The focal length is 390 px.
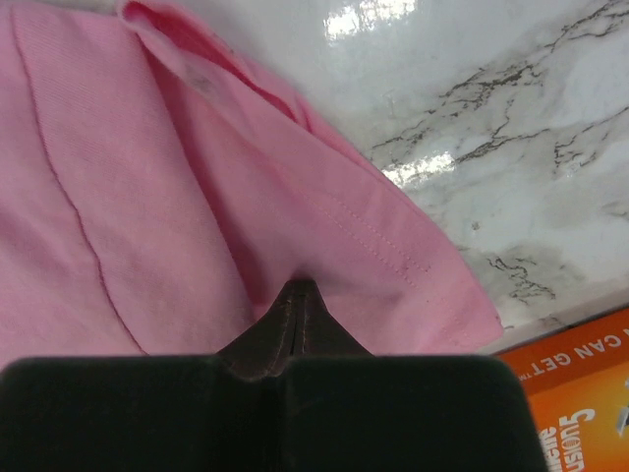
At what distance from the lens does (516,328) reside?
177 millimetres

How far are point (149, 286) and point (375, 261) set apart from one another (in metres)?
0.08

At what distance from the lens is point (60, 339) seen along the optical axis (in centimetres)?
14.8

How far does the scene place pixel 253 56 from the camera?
0.11 m

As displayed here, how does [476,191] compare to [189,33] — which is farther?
[476,191]

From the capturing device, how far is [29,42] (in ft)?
0.32

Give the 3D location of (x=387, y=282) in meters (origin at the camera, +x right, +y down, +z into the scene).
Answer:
(0.027, 0.017, 0.150)

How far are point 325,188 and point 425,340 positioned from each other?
84mm

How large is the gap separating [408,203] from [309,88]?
0.171 feet

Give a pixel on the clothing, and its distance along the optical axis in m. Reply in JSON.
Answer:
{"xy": [118, 197], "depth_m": 0.122}

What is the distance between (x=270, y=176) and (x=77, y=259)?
0.07 meters

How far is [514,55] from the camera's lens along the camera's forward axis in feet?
0.39

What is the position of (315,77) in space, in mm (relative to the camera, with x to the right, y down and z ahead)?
(0, -48, 115)

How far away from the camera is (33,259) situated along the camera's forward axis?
0.13 meters

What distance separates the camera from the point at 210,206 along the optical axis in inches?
5.14

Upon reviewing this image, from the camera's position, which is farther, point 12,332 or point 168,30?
point 12,332

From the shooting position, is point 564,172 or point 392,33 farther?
point 564,172

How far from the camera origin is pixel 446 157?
132 millimetres
